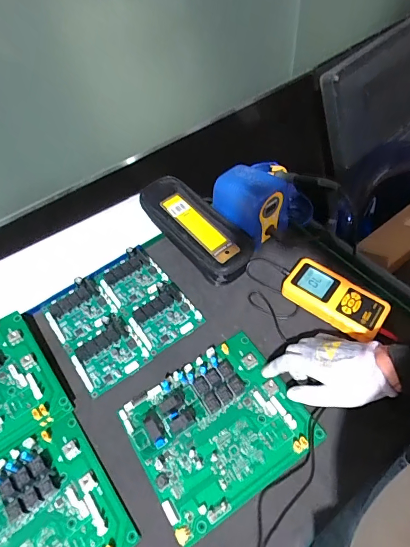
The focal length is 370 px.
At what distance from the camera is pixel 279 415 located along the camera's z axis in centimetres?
46.7

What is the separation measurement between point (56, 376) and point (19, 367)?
5.0 centimetres

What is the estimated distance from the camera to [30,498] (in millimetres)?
425

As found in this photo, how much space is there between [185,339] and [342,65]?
762 mm

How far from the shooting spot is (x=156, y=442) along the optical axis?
45.4cm

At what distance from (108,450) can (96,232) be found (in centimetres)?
55.6

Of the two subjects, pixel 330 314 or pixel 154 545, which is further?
pixel 330 314

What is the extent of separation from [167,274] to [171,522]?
0.336 m

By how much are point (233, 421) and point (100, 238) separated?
58.6 cm

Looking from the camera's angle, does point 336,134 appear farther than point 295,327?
Yes

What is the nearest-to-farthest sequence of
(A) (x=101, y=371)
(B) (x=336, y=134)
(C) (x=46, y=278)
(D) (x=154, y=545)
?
(D) (x=154, y=545), (A) (x=101, y=371), (C) (x=46, y=278), (B) (x=336, y=134)

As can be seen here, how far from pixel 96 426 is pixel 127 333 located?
129mm

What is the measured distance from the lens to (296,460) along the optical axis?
17.28 inches

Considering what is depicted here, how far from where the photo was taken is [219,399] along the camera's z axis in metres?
0.476

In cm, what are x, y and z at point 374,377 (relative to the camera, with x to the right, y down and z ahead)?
(18.7, 11.5, 41.5)

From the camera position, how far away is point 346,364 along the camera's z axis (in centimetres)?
43.3

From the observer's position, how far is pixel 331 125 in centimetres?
100.3

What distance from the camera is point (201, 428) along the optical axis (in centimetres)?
46.7

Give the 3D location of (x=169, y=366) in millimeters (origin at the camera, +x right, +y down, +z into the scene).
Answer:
(-50, 129, 520)

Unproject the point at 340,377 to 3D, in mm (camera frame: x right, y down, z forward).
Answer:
(158, 121, 437)

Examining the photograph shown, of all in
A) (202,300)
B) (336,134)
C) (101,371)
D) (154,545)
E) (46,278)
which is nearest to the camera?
(154,545)

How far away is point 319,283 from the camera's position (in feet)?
1.807

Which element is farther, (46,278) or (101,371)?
(46,278)
